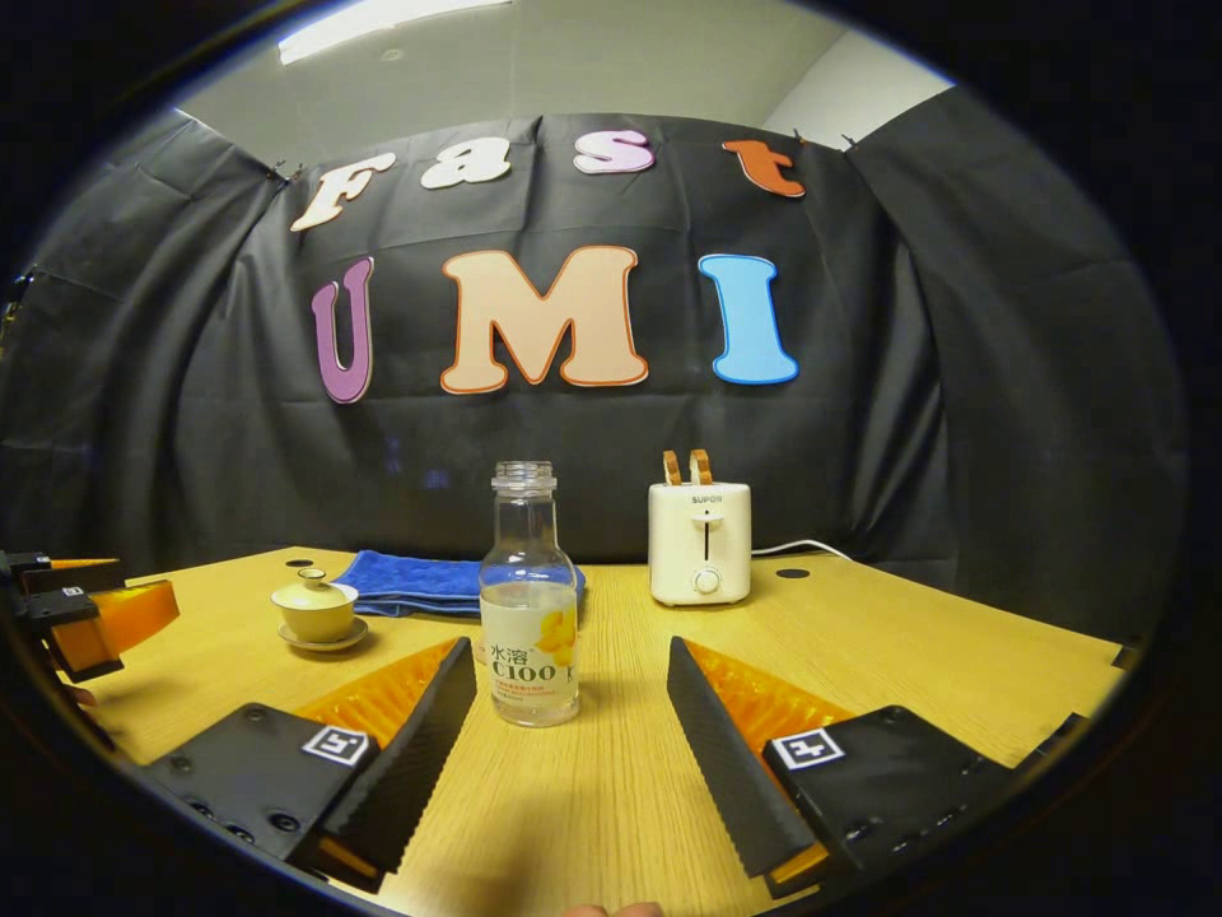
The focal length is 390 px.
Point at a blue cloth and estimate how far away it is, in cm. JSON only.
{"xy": [420, 590], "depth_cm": 41.4}
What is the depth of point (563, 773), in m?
0.160
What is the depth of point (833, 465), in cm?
62.3
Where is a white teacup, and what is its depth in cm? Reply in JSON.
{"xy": [312, 603], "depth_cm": 26.8}
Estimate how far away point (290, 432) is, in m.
0.616
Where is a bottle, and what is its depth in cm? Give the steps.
Position in the image: (527, 575)
Opposite edges: (480, 594), (576, 591)
Span in pixels = sqrt((576 - 480)^2 + (594 - 591)^2) = 96 px
True span ≈ 5.6 cm
Distance = focal length * true span / span in pixels = 390 * 5.6 / 96 = 22.8 cm
